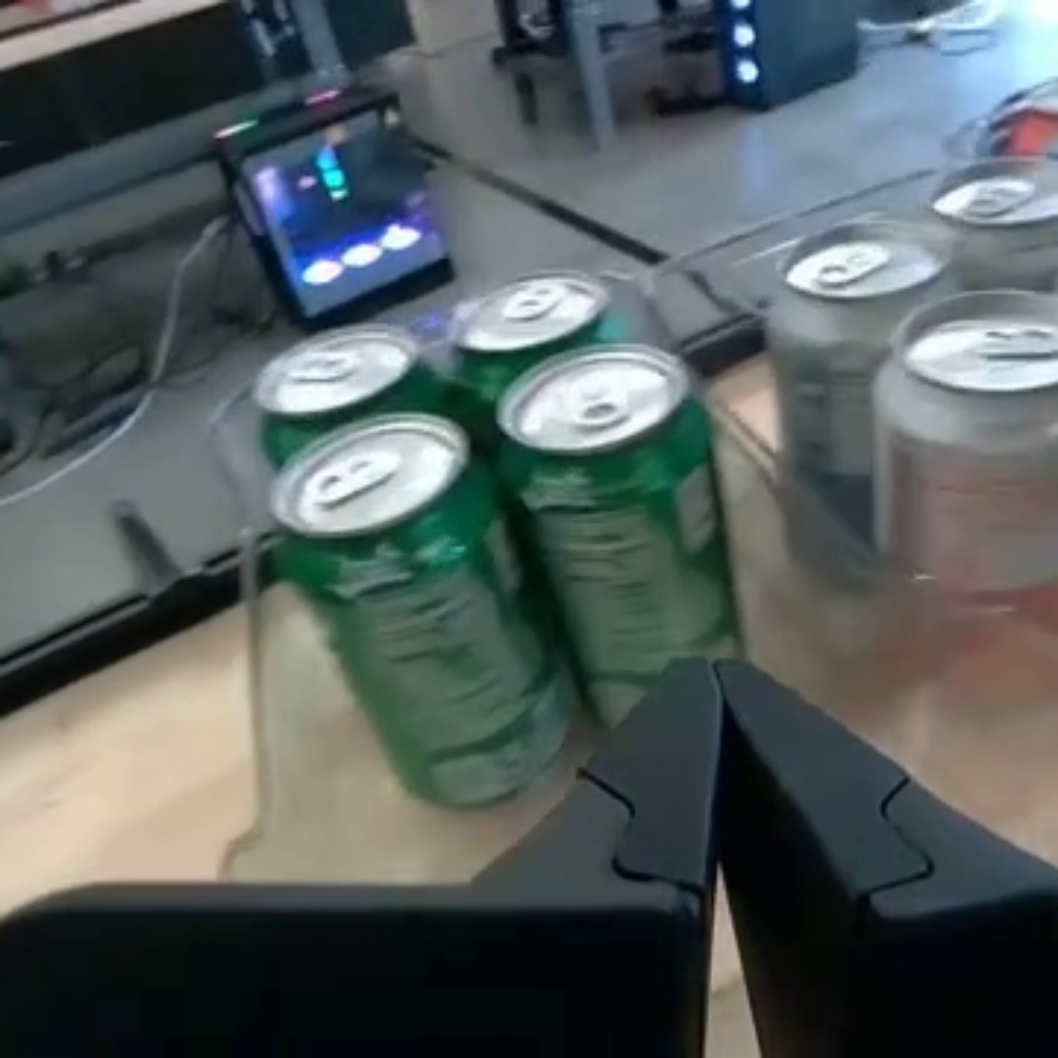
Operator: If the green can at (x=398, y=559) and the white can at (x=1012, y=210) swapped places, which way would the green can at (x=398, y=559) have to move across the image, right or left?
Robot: Right.
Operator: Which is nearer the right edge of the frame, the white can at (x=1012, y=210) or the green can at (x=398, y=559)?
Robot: The white can.
